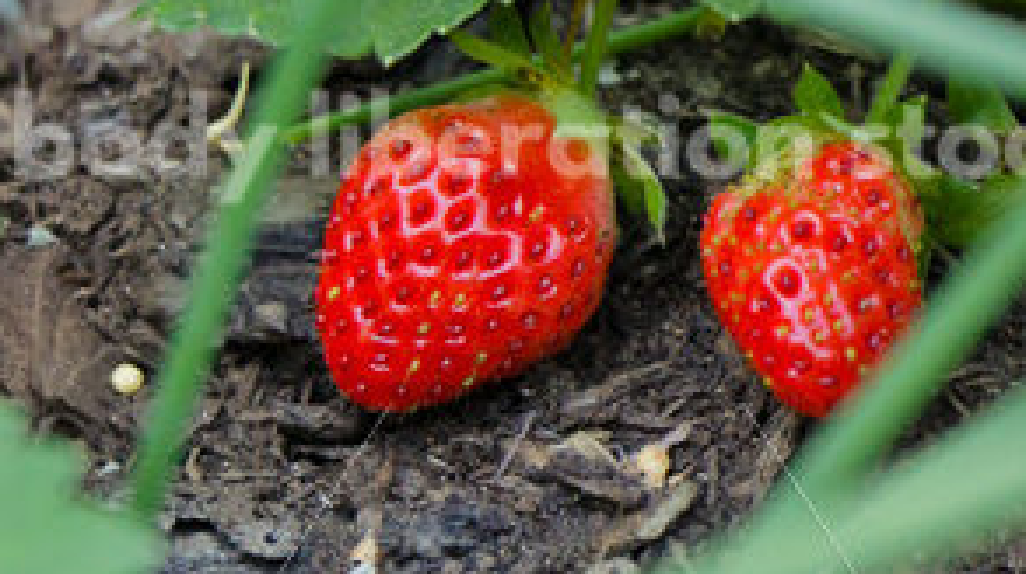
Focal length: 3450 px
the red strawberry at (463, 246) depth estimate - 11.6 inches
the spot at pixel (442, 470) depth estimate - 11.9 inches
the spot at pixel (491, 386) depth estimate - 12.2 inches
the spot at pixel (78, 362) depth estimate - 12.2 inches
